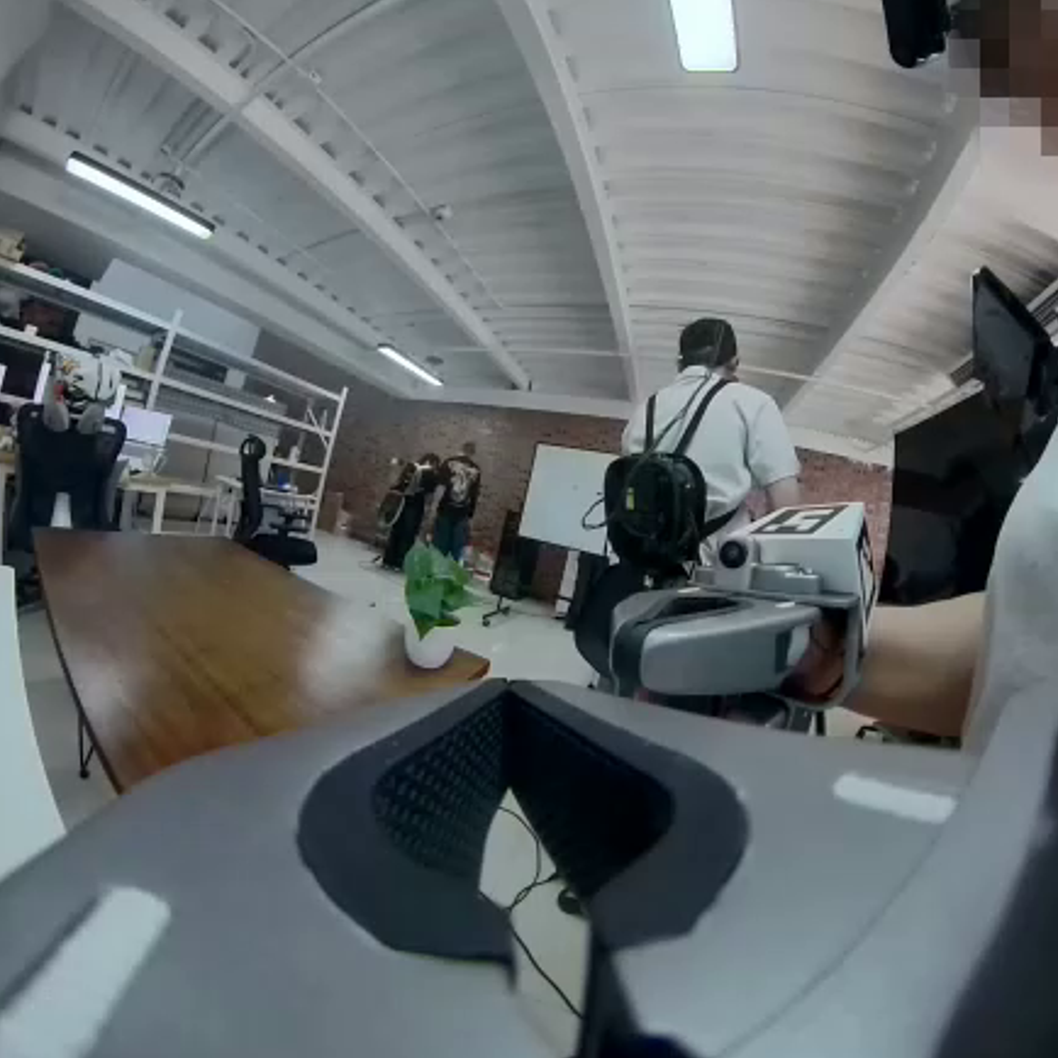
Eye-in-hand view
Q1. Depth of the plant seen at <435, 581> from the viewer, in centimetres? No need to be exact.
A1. 57 cm

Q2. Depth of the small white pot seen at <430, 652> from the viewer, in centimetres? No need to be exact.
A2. 61 cm

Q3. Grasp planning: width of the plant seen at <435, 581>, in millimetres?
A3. 102 mm

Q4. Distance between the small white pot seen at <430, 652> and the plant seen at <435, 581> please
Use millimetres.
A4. 144 mm

